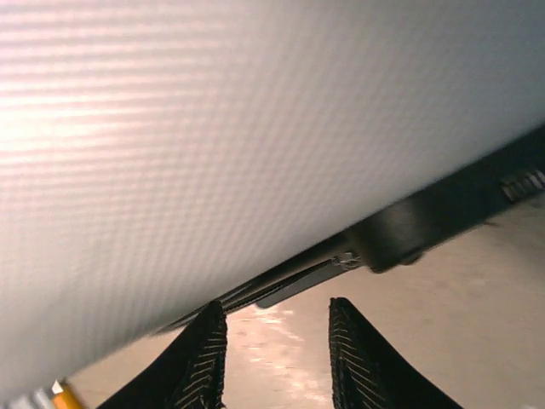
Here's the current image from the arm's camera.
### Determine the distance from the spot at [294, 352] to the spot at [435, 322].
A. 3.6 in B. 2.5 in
A

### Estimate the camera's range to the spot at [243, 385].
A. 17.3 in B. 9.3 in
B

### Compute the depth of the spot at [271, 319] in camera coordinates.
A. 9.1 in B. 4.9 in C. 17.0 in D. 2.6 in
A

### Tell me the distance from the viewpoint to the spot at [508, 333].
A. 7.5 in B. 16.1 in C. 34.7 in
A

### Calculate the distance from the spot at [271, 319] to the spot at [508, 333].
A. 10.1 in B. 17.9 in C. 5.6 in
C

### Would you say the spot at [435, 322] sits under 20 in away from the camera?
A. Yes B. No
A

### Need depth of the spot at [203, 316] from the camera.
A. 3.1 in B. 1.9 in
A

